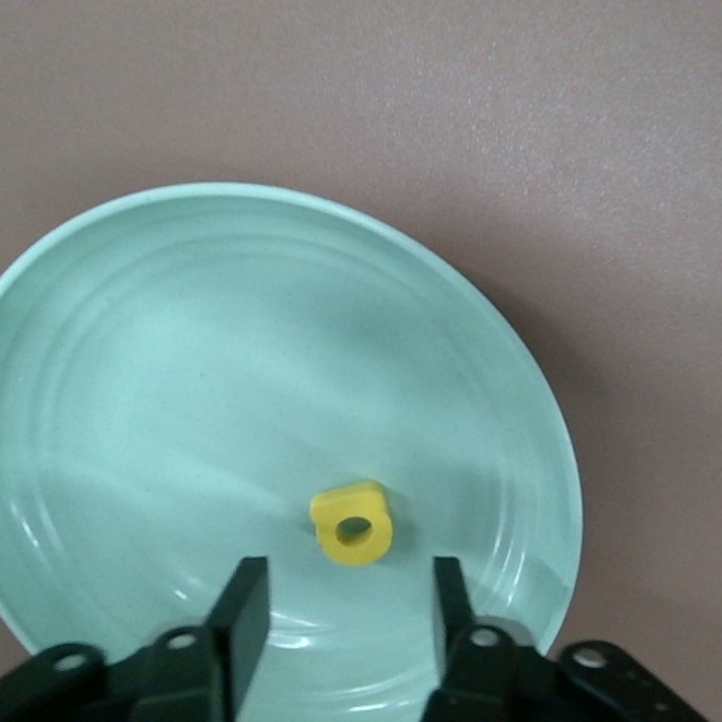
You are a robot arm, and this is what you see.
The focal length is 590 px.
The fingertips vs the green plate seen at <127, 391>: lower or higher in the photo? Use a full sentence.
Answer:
The fingertips are lower in the photo.
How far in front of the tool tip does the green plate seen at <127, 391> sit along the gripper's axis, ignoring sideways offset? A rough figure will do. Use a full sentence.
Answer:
Ignoring sideways offset, the green plate seen at <127, 391> is ahead of the fingertips along the approach axis by 3 cm.
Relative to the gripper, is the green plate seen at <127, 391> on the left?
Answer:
Yep
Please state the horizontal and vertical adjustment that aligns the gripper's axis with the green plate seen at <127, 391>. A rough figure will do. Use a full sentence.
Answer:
The sideways and vertical offset from the gripper's axis to the green plate seen at <127, 391> is 7 cm left and 5 cm up.
